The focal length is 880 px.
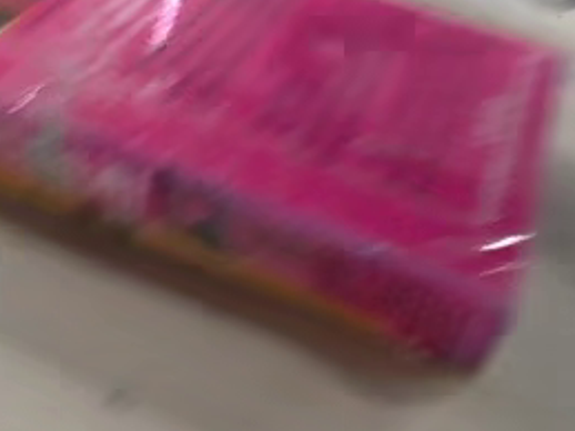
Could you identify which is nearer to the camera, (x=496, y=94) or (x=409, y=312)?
(x=409, y=312)

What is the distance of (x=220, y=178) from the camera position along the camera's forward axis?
0.847ft

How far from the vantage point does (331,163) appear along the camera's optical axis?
0.281 metres

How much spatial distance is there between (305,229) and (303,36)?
114 mm

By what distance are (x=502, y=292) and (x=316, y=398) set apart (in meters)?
0.061

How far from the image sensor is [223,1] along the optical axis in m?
0.348

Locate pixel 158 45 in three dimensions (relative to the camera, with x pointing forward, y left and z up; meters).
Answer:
(0.312, 0.046, 0.061)

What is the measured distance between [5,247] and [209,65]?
0.097m

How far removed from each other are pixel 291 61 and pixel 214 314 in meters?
0.108

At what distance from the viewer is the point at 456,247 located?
26.1 centimetres

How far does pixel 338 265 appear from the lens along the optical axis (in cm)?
25.8

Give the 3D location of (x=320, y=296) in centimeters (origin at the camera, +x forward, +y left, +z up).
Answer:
(26.7, -1.0, -2.5)

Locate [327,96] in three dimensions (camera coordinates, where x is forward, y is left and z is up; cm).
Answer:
(31.4, -1.4, 4.2)

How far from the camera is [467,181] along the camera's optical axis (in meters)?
0.291

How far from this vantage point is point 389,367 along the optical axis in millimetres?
270

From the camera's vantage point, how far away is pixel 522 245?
0.270 m

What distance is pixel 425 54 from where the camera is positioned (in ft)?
1.141

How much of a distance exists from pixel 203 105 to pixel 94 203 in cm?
4.9

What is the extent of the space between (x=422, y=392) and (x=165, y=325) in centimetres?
7.9
